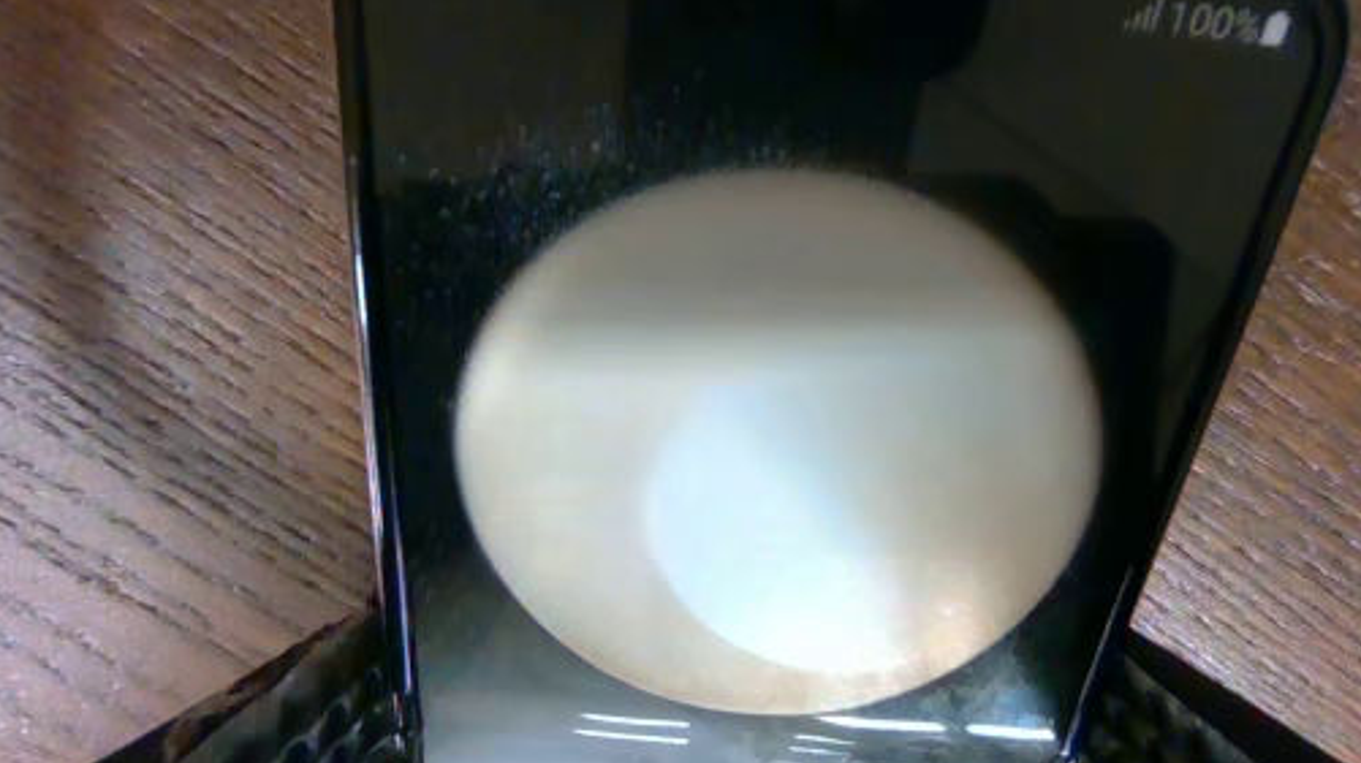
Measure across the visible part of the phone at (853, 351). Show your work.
Actual size ≈ 7.3 cm
Endpoints: (362, 351), (1231, 351)
Size in pixels = 1231 - 362 = 869 px
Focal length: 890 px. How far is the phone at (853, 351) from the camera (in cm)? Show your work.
Distance = focal length × actual size / size in pixels = 890 × 7.3 / 869 = 7.5 cm
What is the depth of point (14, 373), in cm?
8.3
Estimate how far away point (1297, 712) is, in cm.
10.0
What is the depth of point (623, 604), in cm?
7.6
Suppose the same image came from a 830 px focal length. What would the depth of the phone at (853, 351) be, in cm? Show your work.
Distance = focal length × actual size / size in pixels = 830 × 7.3 / 869 = 7.0 cm
